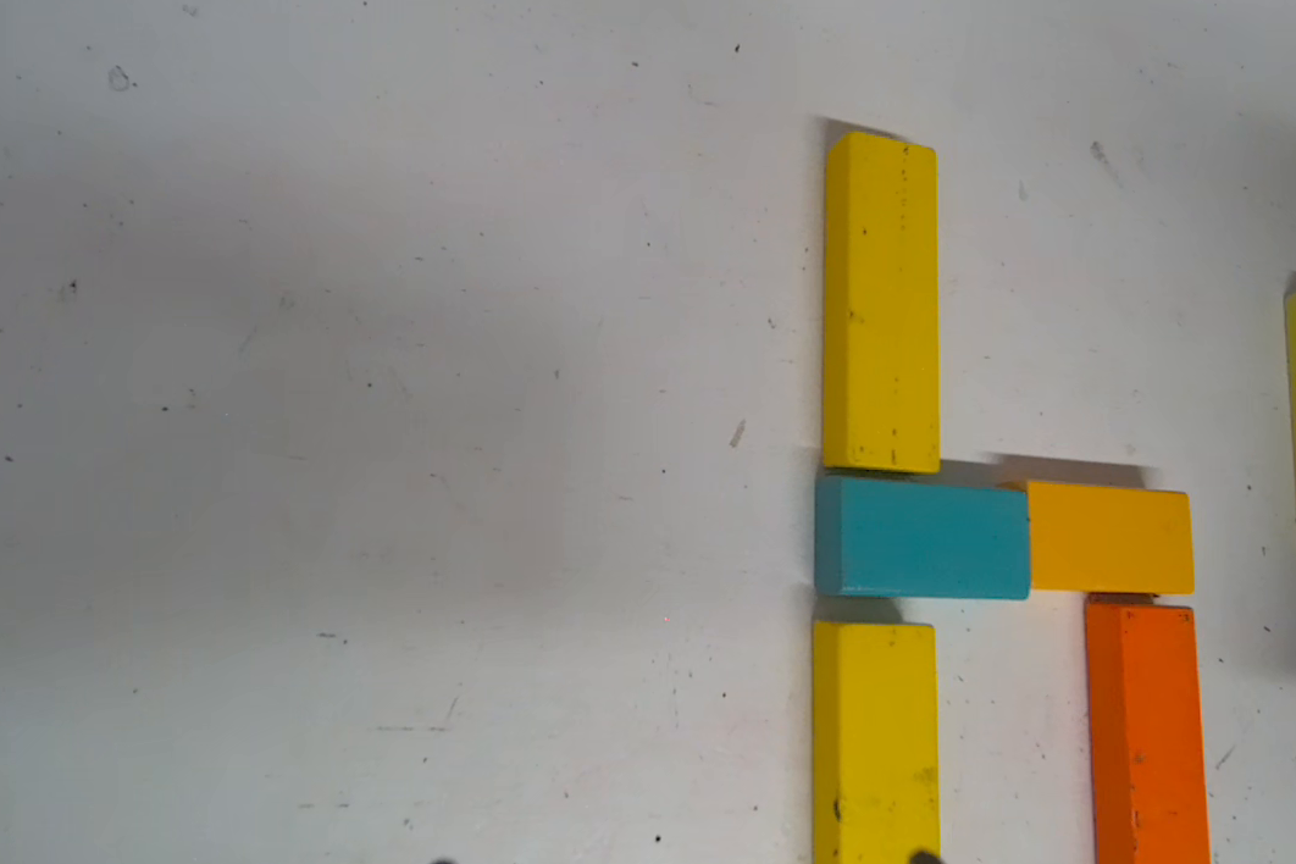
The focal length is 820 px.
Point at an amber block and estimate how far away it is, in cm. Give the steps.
Position in the image: (1109, 537)
Edge pixels: (1100, 590), (1103, 487)
Size in the image = sqrt((1103 - 1100)^2 + (590 - 487)^2) = 103 px
Actual size ≈ 2.9 cm
Distance from the camera = focal length * actual size / size in the image = 820 * 2.9 / 103 = 23.1 cm
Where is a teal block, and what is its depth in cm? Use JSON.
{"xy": [920, 537], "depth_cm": 22.1}
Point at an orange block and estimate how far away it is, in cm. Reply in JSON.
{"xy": [1146, 775], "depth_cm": 23.5}
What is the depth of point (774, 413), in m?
0.229
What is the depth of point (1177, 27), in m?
0.302
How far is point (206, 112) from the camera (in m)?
0.195
